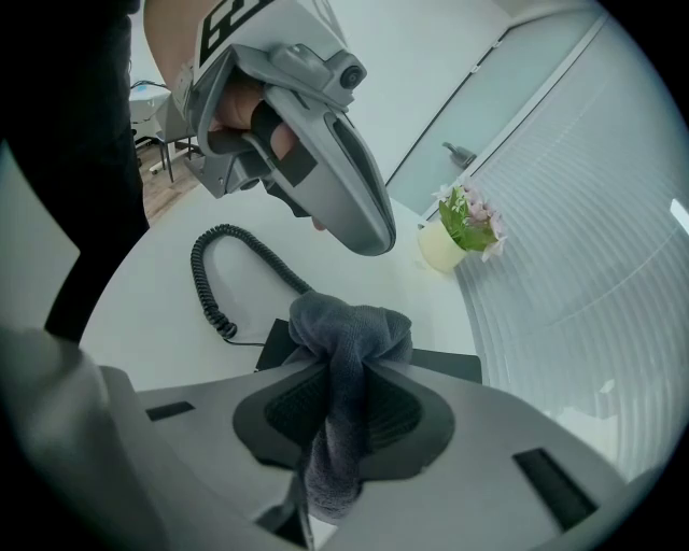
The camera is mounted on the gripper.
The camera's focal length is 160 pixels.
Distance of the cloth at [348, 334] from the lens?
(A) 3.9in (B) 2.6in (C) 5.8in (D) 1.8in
(A) 3.9in
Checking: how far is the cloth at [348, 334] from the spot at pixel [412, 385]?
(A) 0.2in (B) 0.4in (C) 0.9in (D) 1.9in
(D) 1.9in
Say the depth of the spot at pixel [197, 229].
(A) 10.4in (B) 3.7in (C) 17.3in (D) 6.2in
(D) 6.2in
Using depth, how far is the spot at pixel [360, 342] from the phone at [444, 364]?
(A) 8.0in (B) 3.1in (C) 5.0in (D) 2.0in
(B) 3.1in
